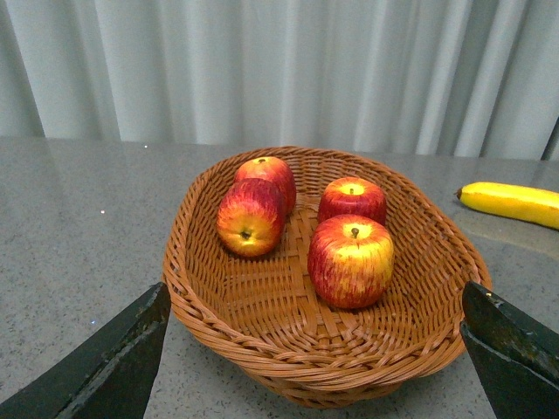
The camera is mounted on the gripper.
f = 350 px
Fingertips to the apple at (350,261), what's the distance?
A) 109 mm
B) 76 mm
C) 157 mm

C

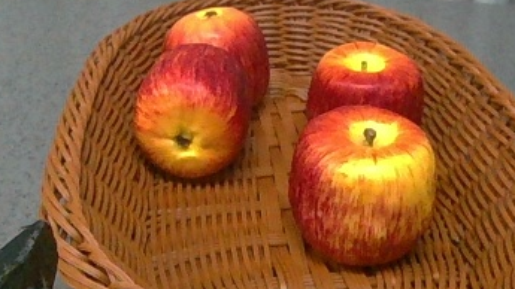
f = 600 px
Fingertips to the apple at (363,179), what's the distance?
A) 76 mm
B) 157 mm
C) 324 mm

B

